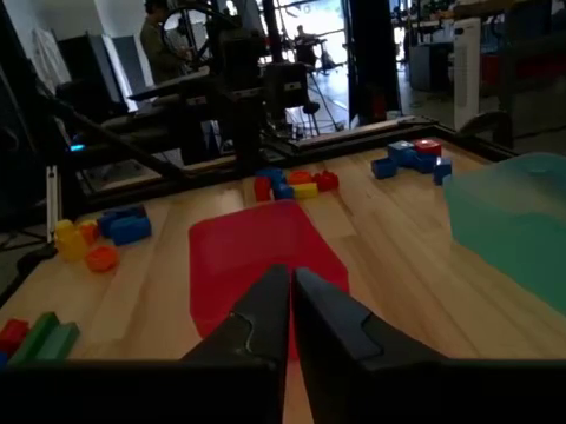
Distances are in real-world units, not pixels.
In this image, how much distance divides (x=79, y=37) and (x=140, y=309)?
12.937 feet

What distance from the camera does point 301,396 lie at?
284 mm

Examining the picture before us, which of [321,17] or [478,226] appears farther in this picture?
[321,17]

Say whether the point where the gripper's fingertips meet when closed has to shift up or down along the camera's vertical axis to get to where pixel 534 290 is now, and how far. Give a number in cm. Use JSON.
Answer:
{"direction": "down", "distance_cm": 4.7}

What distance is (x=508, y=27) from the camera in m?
3.045

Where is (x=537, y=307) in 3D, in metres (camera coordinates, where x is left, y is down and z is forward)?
(-0.208, 0.079, 0.326)

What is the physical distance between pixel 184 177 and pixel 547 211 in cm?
58.0

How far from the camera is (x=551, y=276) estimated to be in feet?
1.018

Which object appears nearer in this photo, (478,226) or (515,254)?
(515,254)

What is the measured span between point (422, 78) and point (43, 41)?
11.944 ft

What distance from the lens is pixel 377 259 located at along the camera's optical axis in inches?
16.85

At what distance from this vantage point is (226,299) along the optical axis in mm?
403

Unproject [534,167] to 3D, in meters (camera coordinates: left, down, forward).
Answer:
(-0.275, -0.048, 0.437)

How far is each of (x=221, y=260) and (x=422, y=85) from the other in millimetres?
4022

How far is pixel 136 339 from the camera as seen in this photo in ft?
1.222

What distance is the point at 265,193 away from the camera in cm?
63.8

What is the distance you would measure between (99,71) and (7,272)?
11.625 ft

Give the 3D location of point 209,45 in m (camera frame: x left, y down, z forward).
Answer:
(0.120, -0.269, 0.612)

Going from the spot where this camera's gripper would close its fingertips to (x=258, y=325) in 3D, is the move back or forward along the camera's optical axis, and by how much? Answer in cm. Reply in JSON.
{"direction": "back", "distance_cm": 4.0}

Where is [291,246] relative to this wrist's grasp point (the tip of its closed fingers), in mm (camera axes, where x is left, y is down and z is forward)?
(-7, 22, 344)

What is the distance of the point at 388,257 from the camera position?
429mm

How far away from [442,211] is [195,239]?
0.310 metres

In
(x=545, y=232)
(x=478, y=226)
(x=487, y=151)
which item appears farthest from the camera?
(x=487, y=151)

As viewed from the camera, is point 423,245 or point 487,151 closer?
point 423,245

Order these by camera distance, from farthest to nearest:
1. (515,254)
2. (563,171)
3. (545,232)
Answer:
(563,171), (515,254), (545,232)

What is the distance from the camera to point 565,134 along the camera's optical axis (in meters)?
2.991

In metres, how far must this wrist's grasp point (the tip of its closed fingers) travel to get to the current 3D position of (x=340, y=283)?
0.200
